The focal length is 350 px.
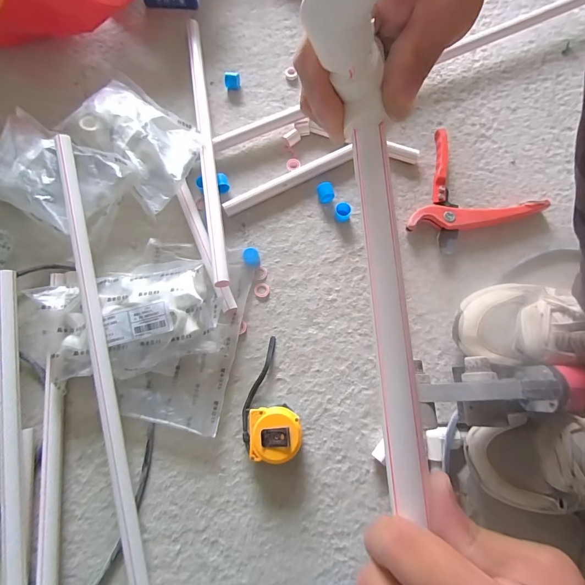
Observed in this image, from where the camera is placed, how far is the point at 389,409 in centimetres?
17.4

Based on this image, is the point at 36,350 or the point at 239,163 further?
the point at 239,163

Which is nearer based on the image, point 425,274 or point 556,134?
point 425,274

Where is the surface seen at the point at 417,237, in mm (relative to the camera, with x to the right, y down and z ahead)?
(185, -82, 514)

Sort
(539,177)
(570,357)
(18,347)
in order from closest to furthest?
(570,357) < (18,347) < (539,177)

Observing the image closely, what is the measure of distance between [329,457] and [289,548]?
0.11m

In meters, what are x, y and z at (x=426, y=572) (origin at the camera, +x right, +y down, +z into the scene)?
(0.054, 0.113, 0.140)

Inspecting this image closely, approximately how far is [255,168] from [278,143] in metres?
0.05

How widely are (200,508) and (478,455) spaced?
0.34 m

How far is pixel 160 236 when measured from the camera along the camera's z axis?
20.26 inches

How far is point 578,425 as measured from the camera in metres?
0.38

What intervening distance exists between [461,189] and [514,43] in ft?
1.04

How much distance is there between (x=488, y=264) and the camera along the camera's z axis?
0.51 m

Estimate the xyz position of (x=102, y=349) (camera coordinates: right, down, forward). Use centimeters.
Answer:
(-23.9, 7.2, 43.8)

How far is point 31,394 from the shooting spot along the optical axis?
45.6cm

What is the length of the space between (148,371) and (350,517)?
0.31 metres

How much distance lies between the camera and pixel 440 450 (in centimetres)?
44.0

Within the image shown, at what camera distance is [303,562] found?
0.41 metres

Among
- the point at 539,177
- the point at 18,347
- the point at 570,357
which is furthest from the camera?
the point at 539,177

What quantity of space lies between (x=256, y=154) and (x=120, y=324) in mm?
325

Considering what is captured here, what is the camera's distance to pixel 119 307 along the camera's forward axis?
0.45 m

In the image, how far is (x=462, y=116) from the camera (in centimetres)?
57.4
